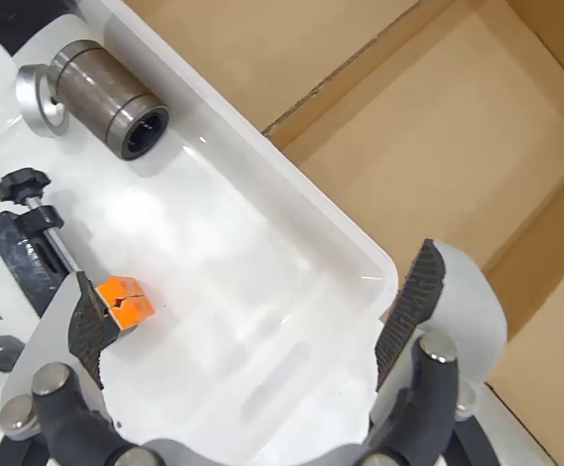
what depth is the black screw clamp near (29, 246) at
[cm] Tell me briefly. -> Maybe 19.4 centimetres.
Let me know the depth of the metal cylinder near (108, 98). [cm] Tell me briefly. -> Looks like 21.3 centimetres.
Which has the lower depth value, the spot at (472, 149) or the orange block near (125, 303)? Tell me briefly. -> The orange block near (125, 303) is closer to the camera.
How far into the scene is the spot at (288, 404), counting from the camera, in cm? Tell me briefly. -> The spot at (288, 404) sits about 17.8 centimetres away.
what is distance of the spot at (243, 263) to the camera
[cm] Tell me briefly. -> 26.2 centimetres from the camera.
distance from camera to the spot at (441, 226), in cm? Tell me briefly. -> Somewhere near 29.3 centimetres.
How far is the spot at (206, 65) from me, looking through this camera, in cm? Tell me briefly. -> Maybe 27.7 centimetres.
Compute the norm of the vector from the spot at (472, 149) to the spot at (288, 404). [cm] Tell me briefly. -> Estimated: 27.2 centimetres.
